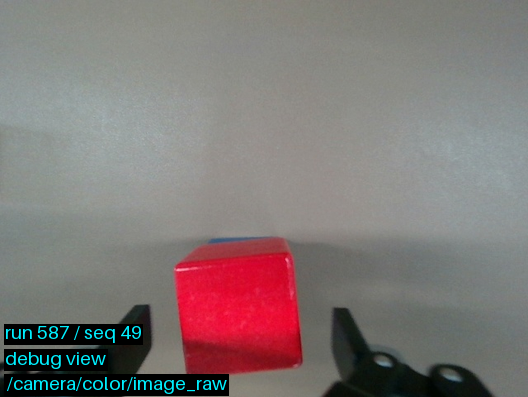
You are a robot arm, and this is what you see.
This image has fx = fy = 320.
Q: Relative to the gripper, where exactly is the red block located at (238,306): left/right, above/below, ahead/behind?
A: 0.1 cm left, 1.8 cm up, 2.7 cm back
